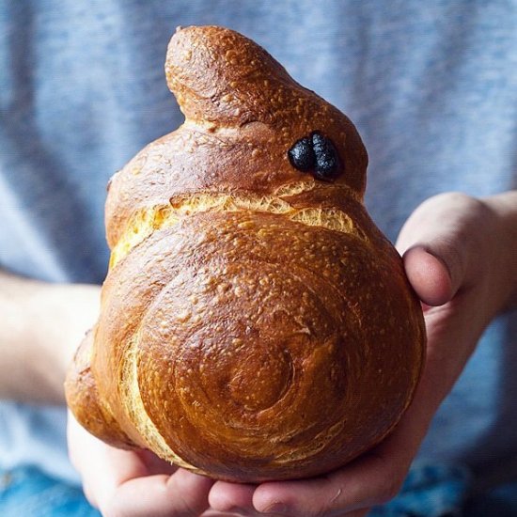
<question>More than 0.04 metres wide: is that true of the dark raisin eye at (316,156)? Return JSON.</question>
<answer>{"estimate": false}</answer>
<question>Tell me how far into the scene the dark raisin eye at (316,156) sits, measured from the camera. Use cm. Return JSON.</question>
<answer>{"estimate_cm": 40.8}</answer>
